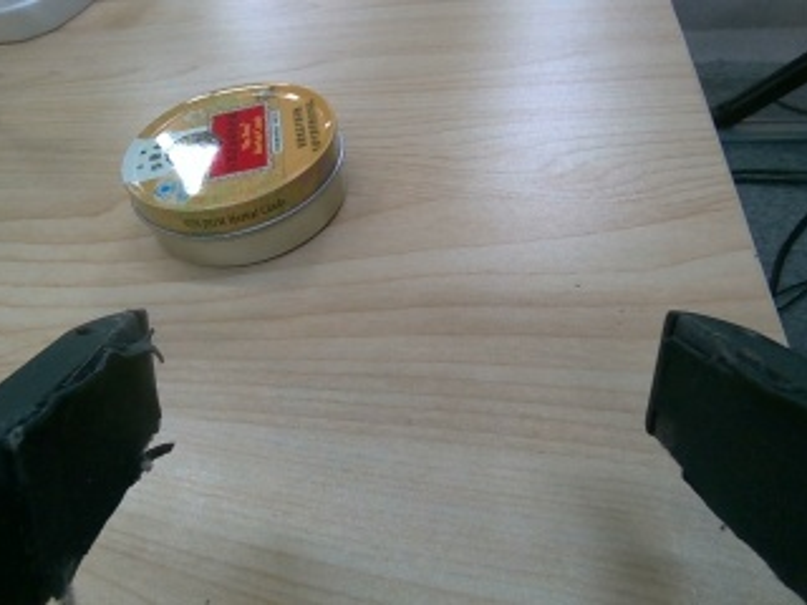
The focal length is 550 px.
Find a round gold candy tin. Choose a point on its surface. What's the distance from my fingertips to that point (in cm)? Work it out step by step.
Where the fingertips would meet: at (400, 334), depth ≈ 11.2 cm
Round gold candy tin: at (233, 162), depth ≈ 16.4 cm
Ahead = object depth − fingertip depth = 16.4 − 11.2 = 5.2 cm
Right of the fingertips ≈ -4.6 cm
Down from the fingertips ≈ -4.8 cm
Straight-line distance = √(ahead² + right² + down²) = √(5.2² + (-4.6)² + (-4.8)²) = 8.4 cm
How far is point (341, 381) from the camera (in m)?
0.137
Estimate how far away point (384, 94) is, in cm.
22.3
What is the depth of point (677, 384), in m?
0.081
